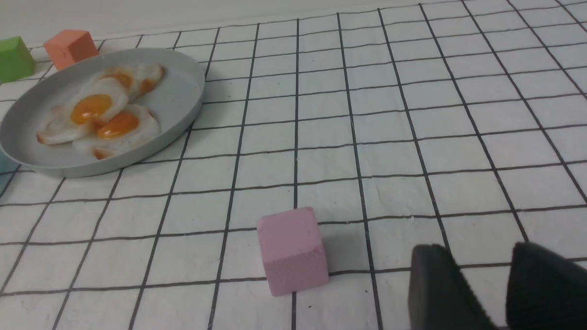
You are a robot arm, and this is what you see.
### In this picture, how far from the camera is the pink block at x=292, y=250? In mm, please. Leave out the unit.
239

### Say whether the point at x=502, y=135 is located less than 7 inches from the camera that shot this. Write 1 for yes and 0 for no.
0

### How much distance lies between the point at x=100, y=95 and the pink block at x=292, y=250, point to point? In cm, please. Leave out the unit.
27.5

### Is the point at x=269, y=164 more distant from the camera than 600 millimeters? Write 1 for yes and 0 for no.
0

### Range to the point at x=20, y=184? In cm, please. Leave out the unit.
37.0

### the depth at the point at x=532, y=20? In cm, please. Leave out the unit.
46.1

